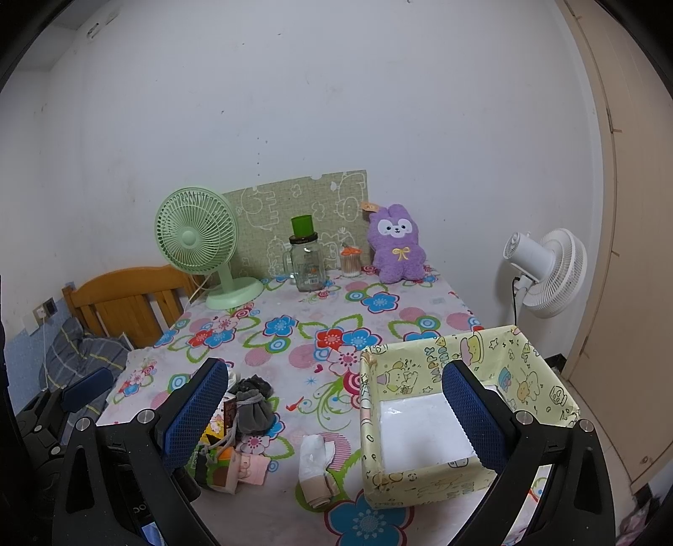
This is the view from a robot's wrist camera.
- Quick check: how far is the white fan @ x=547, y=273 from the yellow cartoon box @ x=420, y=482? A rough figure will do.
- 73 cm.
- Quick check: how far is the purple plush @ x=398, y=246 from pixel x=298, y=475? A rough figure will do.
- 55 cm.
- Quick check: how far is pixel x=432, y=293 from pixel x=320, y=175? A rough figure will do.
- 44 cm.
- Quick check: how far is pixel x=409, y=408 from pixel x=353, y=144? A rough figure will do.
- 66 cm.
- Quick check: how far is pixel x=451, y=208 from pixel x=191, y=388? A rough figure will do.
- 80 cm.
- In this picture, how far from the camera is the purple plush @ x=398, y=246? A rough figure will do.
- 63 cm.
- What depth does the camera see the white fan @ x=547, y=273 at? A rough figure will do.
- 57 cm.
